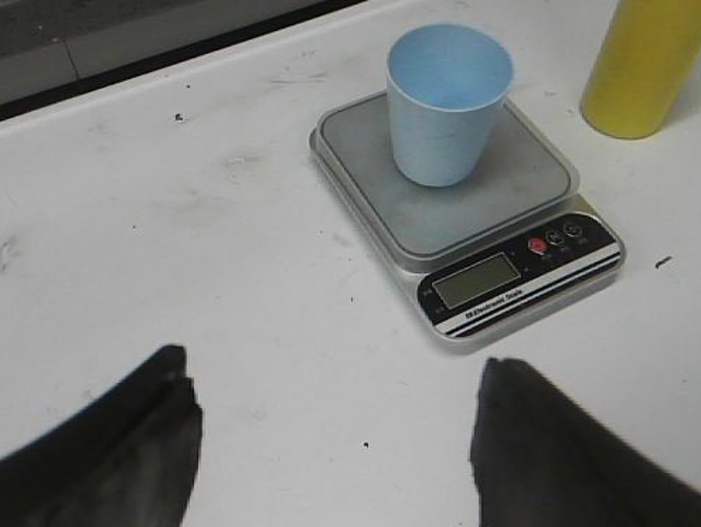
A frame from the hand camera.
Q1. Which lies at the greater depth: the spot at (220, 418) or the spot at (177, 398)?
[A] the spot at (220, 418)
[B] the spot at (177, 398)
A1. A

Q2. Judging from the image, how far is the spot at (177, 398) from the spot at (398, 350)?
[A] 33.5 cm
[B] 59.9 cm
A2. A

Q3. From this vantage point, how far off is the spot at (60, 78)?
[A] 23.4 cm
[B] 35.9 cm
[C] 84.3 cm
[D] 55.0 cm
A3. D

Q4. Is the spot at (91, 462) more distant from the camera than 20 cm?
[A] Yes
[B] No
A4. B

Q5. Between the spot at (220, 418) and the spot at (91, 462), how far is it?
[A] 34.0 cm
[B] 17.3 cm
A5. A

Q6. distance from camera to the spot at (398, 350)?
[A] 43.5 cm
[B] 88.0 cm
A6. A

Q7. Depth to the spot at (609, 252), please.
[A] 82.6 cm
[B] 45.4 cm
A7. B

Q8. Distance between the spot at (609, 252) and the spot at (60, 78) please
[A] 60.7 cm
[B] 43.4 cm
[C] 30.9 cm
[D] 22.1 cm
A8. B

